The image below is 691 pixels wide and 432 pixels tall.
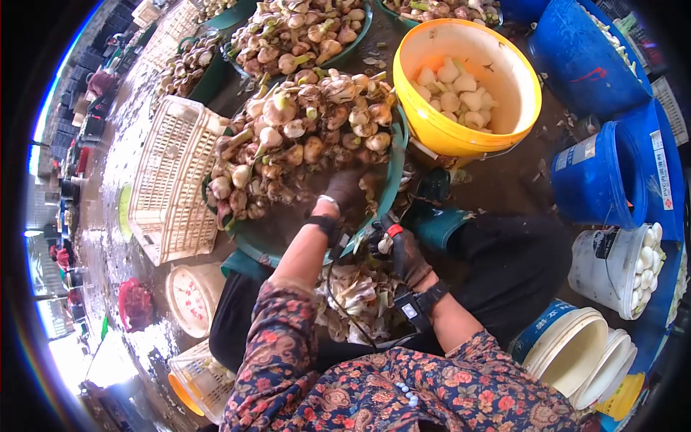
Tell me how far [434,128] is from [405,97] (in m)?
0.08

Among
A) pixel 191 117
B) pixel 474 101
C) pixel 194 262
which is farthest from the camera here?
pixel 194 262

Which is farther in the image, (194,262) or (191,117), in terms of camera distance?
(194,262)

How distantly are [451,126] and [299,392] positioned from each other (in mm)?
417

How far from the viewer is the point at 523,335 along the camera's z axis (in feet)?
1.39

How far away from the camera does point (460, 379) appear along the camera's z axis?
0.576ft

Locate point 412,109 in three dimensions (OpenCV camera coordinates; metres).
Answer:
(0.089, -0.202, 0.368)

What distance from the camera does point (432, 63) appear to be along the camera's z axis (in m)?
0.45

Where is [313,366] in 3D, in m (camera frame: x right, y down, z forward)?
(-0.071, 0.206, 0.253)

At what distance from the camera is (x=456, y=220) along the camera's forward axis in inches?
17.30

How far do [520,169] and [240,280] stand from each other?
868mm

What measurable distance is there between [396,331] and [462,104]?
27.79 inches

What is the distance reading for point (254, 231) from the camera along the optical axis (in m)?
0.57

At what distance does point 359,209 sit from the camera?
1.779 feet

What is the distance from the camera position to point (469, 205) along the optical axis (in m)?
0.64

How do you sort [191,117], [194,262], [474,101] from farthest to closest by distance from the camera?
1. [194,262]
2. [191,117]
3. [474,101]

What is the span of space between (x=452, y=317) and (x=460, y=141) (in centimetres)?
29.9

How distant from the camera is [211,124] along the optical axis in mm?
491

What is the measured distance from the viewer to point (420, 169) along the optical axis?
2.141ft

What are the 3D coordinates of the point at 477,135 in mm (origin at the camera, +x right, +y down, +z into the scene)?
(186, -136, 312)

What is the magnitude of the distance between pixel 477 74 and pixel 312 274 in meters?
0.63
